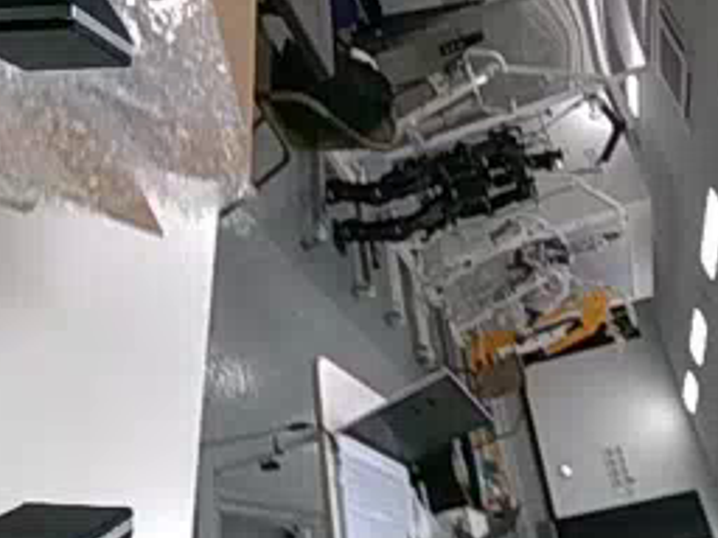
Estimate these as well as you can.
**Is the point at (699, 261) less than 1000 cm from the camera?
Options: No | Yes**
Yes

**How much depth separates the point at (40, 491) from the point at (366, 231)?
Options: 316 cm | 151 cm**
316 cm

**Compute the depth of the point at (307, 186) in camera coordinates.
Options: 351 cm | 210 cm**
351 cm

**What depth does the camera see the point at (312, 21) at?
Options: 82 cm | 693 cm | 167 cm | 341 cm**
167 cm

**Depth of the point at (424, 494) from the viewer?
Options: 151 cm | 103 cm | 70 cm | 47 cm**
151 cm

